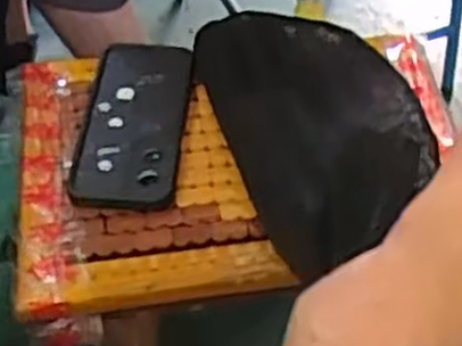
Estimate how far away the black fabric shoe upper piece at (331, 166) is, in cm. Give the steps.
Edges: (236, 14), (347, 263)
Actual size across the line of sight ≈ 21.6 cm
Apparent size = √((347 - 236)² + (263 - 14)²) = 273 px
Focal length ≈ 870 px
Distance from the camera = focal length · actual size / apparent size = 870 · 21.6 / 273 = 68.8 cm
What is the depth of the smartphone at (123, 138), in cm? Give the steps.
Edges: (144, 45), (118, 210)
Actual size across the line of sight ≈ 13.5 cm
Apparent size = √((144 - 118)² + (210 - 45)²) = 167 px
Distance from the camera = focal length · actual size / apparent size = 870 · 13.5 / 167 = 70.3 cm
